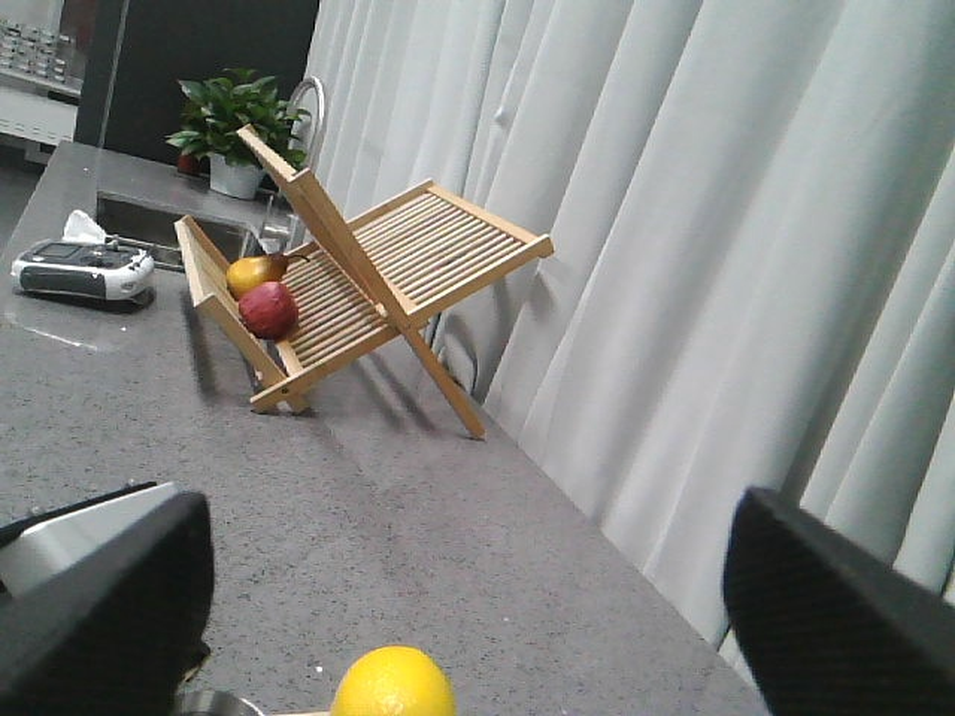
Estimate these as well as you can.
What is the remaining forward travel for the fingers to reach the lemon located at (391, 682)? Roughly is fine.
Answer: 0.19 meters
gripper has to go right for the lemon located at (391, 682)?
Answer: no
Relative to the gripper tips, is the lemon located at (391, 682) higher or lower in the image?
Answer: lower
